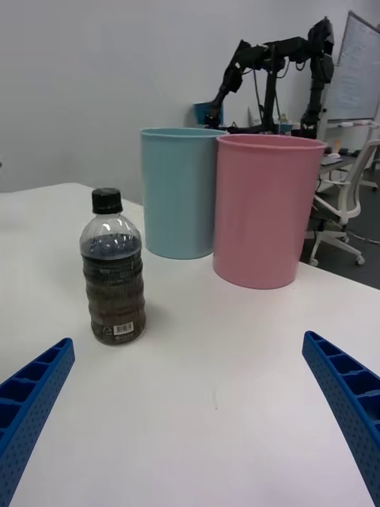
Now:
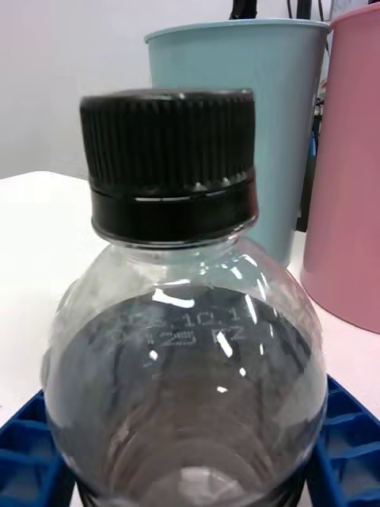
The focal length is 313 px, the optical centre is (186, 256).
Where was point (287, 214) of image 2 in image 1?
[205, 223]
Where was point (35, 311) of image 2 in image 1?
[69, 261]
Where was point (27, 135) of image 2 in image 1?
[64, 150]
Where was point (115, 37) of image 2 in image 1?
[142, 77]
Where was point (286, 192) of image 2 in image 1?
[202, 212]
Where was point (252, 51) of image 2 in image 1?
[180, 148]
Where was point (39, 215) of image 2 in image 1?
[72, 213]
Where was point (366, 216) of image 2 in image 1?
[226, 225]
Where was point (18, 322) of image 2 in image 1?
[61, 264]
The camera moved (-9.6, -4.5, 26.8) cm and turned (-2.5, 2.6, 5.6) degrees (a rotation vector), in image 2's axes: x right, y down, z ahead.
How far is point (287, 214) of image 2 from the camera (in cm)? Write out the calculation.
Match in image 1: (205, 223)
Lens distortion: small
Corrected for the turn = (205, 223) rotated by (2.5, -2.6, -5.6) degrees = (187, 208)
Shift in x = 187 - 287 = -100 px
Pixels from centre = 187 - 186 = 1 px
Depth = (focal length · move right - pixels from centre · move ahead) / shift = (313 · (-9.6) - 1 · 26.8) / (-100) = (-3004.8 - 26.8) / (-100) = -3031.6 / (-100) = 30.3 cm
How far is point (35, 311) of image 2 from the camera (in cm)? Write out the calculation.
Match in image 1: (69, 261)
Lens distortion: small
Corrected for the turn = (69, 261) rotated by (2.5, -2.6, -5.6) degrees = (53, 260)
Shift in y = 260 - 311 = -51 px
Pixels from centre = 260 - 256 = 4 px
Depth = (focal length · move down - pixels from centre · move ahead) / shift = (313 · (-4.5) - 4 · 26.8) / (-51) = (-1408.5 - 107.2) / (-51) = -1515.7 / (-51) = 29.7 cm
